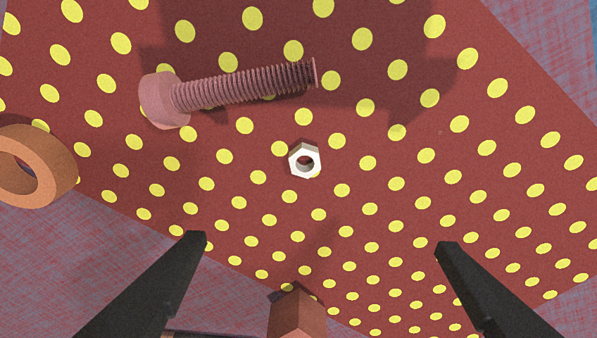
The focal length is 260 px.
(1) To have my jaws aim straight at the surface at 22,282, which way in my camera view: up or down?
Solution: down
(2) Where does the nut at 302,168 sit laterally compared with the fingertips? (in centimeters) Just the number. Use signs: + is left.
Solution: 0.9
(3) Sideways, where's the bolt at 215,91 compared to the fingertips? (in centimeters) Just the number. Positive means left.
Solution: 5.4
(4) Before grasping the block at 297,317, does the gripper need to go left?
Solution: Yep.
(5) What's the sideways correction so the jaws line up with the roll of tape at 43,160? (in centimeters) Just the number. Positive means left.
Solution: 16.8
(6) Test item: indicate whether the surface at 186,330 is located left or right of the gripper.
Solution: left
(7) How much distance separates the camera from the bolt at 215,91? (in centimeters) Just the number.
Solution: 13.7
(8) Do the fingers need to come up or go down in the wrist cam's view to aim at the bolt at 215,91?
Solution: up
